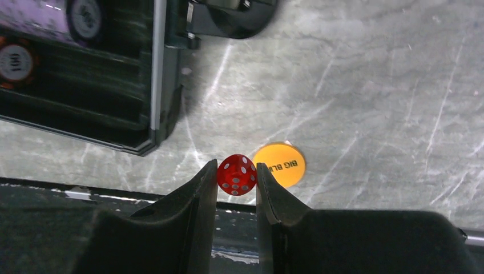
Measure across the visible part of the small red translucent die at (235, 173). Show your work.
Real span ≈ 2.3 cm
Edge pixels: (223, 161), (251, 189)
Apparent span = √((251 - 223)² + (189 - 161)²) = 40 px
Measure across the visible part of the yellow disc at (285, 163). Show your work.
Real span ≈ 4.6 cm
Edge pixels: (264, 147), (302, 177)
Apparent span = √((302 - 264)² + (177 - 147)²) = 48 px
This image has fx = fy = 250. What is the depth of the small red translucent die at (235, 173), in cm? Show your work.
Distance from the camera = focal length × real span / apparent span = 250 × 2.3 / 40 = 14.4 cm
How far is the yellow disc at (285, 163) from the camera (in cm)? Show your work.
Distance from the camera = focal length × real span / apparent span = 250 × 4.6 / 48 = 24.0 cm
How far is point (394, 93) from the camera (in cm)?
18.9
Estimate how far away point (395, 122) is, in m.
0.198
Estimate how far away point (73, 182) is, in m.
0.275
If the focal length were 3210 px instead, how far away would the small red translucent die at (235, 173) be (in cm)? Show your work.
Distance from the camera = focal length × real span / apparent span = 3210 × 2.3 / 40 = 184.6 cm
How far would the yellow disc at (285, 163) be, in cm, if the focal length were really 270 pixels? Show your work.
Distance from the camera = focal length × real span / apparent span = 270 × 4.6 / 48 = 25.9 cm
